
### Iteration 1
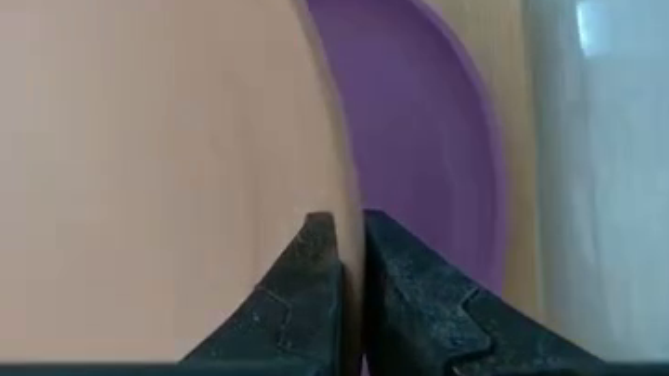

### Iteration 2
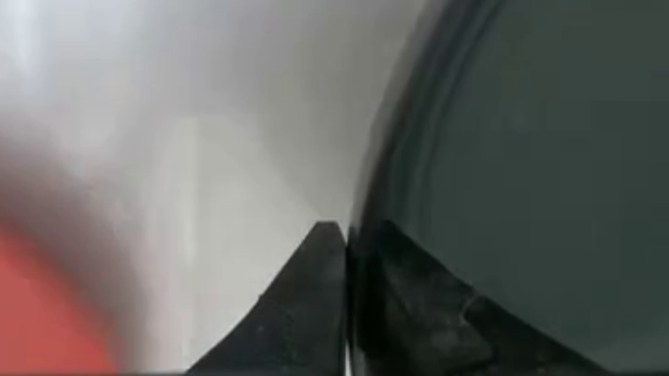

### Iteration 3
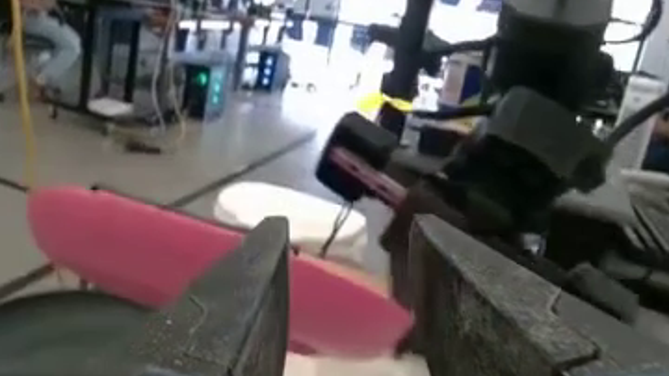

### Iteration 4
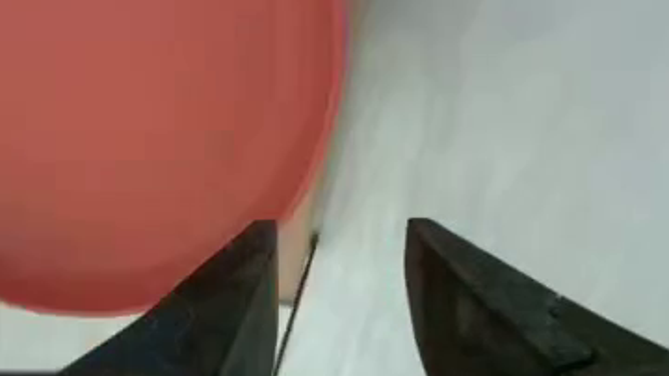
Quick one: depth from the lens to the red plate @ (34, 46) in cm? 20.4 cm
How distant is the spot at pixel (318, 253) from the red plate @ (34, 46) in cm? 14.7 cm
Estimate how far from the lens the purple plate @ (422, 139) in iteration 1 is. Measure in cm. 17.8 cm
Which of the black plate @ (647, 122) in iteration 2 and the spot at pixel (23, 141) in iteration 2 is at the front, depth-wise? the black plate @ (647, 122) in iteration 2
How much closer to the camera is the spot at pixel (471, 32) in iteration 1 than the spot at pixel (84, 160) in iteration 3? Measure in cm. 311.2 cm
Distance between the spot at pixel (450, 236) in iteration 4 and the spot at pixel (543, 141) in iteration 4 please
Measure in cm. 15.6 cm
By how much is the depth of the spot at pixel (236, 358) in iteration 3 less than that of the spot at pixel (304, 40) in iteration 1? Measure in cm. 2.2 cm
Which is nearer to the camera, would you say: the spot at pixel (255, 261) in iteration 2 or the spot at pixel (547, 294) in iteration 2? the spot at pixel (547, 294) in iteration 2
